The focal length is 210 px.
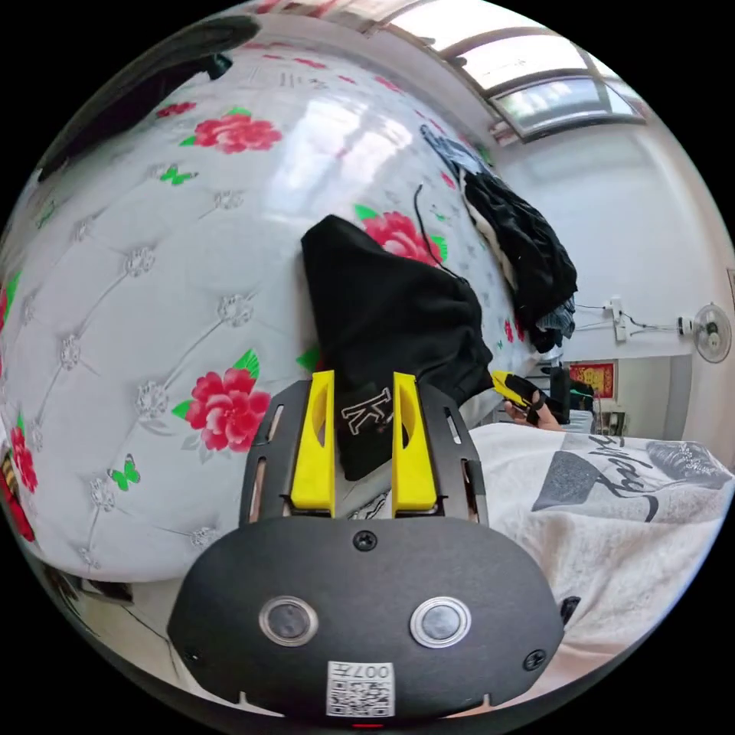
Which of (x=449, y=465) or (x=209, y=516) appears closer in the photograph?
(x=449, y=465)

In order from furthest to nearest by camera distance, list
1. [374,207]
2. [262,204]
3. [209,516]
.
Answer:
1. [374,207]
2. [262,204]
3. [209,516]

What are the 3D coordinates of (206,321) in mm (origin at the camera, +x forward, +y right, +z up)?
(114, -107, 35)

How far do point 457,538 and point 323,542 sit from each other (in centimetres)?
3.5

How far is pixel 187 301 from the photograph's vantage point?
0.105 metres

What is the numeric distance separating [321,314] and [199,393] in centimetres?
10.2

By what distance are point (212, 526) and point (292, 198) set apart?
0.905 ft

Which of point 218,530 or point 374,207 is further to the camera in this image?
point 374,207

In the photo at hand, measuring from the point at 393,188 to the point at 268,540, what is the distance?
1.281ft

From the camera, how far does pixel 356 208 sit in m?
0.202

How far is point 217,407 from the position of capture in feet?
0.381

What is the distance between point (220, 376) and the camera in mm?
118

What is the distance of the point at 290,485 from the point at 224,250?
16.1 cm

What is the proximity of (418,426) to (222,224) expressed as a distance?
19.5cm

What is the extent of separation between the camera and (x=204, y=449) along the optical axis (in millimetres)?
107

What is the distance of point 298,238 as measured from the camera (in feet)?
0.516

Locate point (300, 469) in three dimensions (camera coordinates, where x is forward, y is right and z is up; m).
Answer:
(0.069, -0.025, -0.033)

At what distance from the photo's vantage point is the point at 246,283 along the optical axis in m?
0.131

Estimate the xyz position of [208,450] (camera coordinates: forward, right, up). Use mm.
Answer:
(109, -103, -48)

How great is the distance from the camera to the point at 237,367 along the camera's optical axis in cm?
12.6

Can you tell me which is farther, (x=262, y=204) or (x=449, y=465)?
(x=262, y=204)

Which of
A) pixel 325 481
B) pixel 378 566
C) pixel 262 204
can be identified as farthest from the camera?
pixel 262 204

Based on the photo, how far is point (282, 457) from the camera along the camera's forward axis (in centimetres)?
7.1
